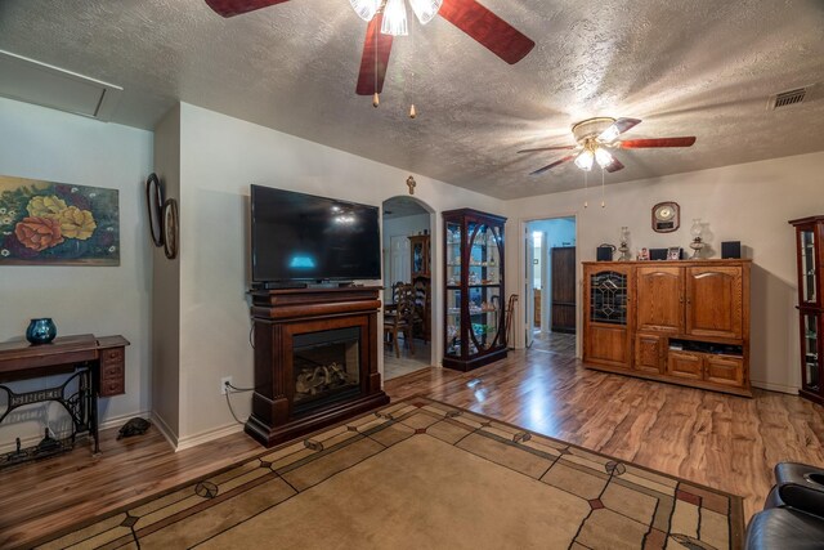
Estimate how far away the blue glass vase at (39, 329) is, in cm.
235.9
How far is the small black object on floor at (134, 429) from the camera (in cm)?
275.4
